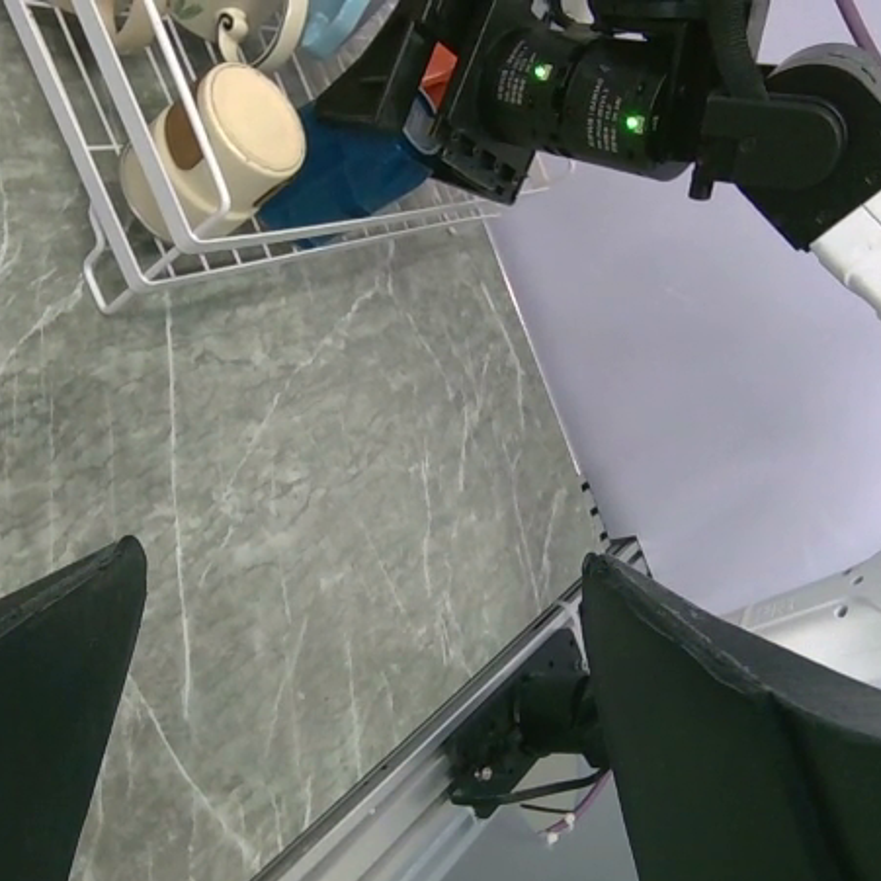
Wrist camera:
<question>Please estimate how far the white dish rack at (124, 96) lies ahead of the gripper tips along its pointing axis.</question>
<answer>31.5 cm.</answer>
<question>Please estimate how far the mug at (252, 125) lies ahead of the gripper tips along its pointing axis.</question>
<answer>31.0 cm.</answer>
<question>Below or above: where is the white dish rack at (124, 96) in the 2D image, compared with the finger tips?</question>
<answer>Above.</answer>
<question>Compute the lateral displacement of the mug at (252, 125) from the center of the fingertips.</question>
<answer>Left: 7.1 cm.</answer>
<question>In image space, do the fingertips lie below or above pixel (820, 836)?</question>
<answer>Above.</answer>
